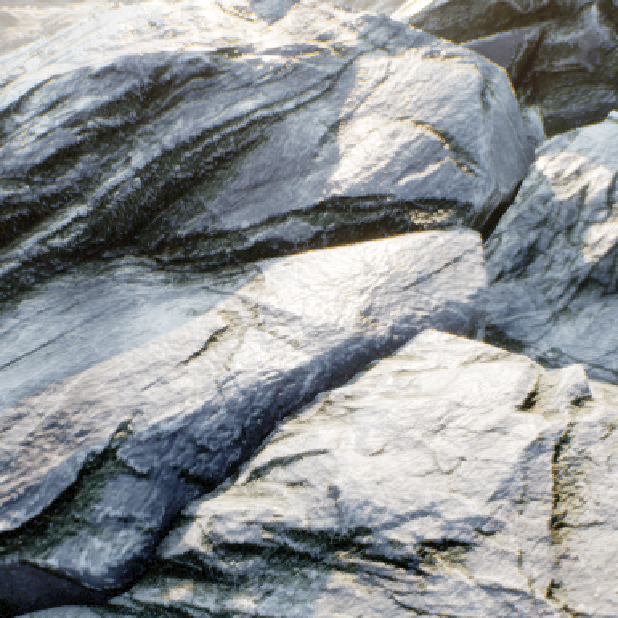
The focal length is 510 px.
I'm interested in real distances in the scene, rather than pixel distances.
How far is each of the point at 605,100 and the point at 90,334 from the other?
1322 cm

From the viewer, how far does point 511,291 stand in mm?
9318

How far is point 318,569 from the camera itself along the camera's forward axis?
153 inches

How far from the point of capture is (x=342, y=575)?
3750 mm

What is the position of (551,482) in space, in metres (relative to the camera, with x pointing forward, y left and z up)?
(3.85, -1.76, -1.29)

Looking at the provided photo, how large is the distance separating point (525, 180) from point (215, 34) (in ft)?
23.7

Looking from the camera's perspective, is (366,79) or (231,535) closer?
(231,535)

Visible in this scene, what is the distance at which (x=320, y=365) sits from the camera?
5968 millimetres

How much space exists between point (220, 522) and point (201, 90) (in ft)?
29.4

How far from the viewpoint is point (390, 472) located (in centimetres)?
421

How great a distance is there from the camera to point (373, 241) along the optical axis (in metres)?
8.41

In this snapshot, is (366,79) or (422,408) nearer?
(422,408)

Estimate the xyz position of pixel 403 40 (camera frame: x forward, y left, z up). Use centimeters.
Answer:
(1222, -189, 552)

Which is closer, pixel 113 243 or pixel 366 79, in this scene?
pixel 113 243

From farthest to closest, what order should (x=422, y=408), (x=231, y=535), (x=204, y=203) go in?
(x=204, y=203) → (x=422, y=408) → (x=231, y=535)

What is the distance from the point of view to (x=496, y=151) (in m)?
9.71

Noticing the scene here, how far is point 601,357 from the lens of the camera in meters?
7.94

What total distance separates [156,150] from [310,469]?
715 cm

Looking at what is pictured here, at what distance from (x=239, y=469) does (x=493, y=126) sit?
307 inches

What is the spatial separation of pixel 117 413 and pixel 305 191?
17.2ft

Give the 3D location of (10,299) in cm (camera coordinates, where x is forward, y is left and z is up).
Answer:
(816, 499, 16)

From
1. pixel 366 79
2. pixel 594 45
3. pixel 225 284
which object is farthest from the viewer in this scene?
pixel 594 45

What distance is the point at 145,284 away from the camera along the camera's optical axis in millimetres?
8200
